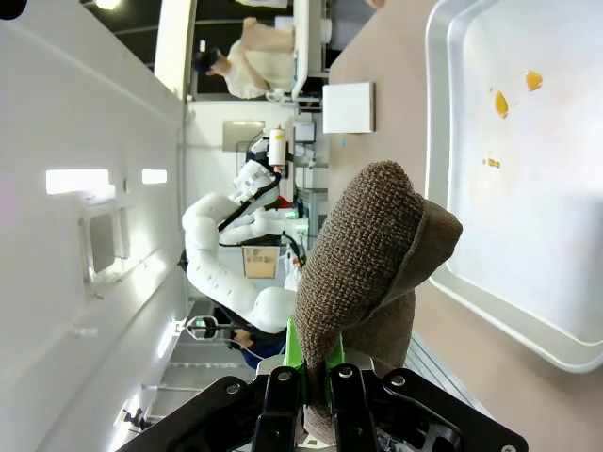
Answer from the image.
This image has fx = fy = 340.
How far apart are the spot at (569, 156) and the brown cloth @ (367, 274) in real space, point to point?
Around 26.3 centimeters.
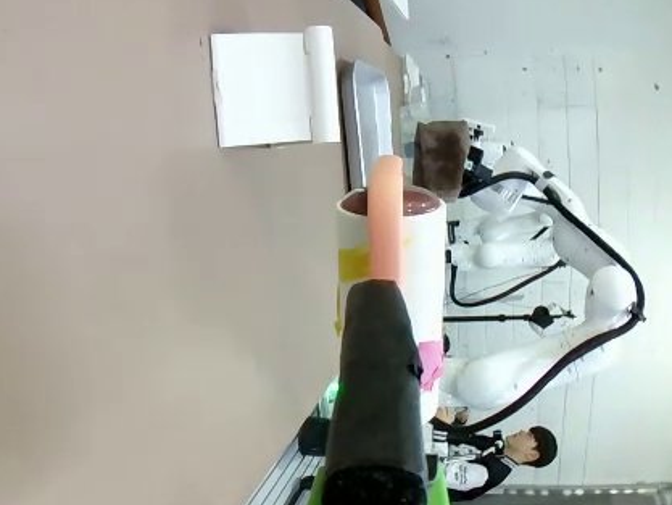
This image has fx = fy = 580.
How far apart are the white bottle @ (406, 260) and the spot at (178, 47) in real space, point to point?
Around 33.3 centimeters.
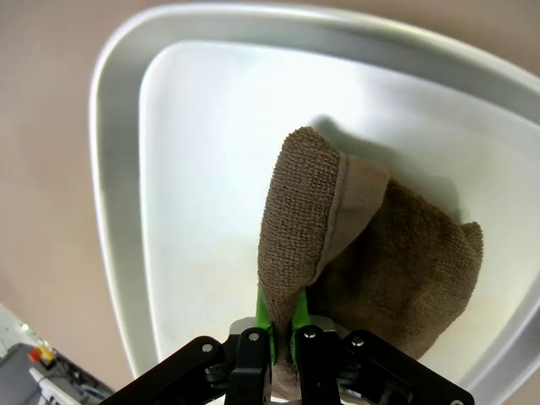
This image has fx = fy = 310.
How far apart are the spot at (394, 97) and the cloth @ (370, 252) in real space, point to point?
Around 6.7 centimeters.
